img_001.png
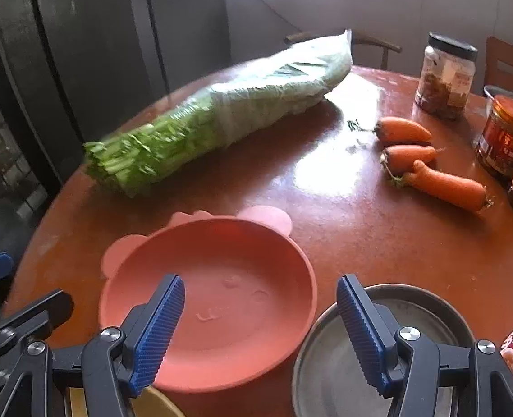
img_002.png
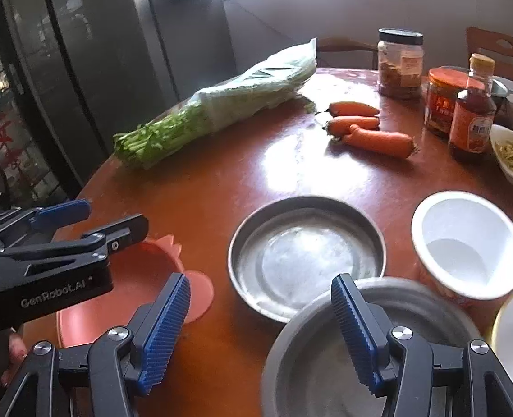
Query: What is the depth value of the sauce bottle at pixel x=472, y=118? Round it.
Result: Roughly 27 cm.
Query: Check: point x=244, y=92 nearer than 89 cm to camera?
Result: Yes.
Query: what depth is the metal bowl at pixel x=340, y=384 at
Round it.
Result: Roughly 16 cm.
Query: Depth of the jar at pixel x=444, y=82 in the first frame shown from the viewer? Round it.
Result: Roughly 35 cm.
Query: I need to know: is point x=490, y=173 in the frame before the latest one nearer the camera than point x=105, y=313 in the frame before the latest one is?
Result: No.
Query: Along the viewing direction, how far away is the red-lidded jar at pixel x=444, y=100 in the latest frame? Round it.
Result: Roughly 33 cm.
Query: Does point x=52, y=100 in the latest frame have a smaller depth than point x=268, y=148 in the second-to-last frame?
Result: No.
